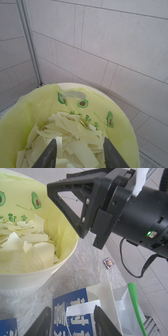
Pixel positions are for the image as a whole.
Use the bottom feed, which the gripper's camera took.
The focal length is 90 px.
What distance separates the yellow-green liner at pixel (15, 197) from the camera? About 25.5 centimeters.
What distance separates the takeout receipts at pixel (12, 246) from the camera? About 20.6 centimeters.
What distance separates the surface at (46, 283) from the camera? About 41.0 centimeters.
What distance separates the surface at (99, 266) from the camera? About 65.7 centimeters.
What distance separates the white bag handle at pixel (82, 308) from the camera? About 26.5 centimeters.
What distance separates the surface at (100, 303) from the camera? About 24.0 centimeters.
